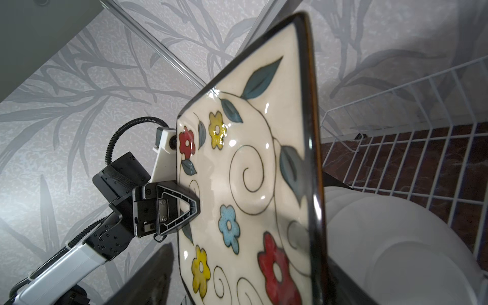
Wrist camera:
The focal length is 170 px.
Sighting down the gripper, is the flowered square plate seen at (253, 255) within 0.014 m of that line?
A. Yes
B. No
B. No
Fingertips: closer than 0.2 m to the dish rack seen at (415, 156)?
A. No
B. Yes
A. No
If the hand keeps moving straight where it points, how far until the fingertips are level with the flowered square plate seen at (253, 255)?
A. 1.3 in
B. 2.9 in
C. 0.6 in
C. 0.6 in
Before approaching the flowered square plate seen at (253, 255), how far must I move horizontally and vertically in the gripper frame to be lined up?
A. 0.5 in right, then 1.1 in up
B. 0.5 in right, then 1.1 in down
B. 0.5 in right, then 1.1 in down
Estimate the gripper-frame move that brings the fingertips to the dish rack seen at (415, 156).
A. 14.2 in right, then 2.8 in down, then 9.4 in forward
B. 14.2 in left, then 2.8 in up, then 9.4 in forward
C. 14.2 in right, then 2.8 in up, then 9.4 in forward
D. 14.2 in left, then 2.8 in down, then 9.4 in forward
A. 14.2 in right, then 2.8 in down, then 9.4 in forward
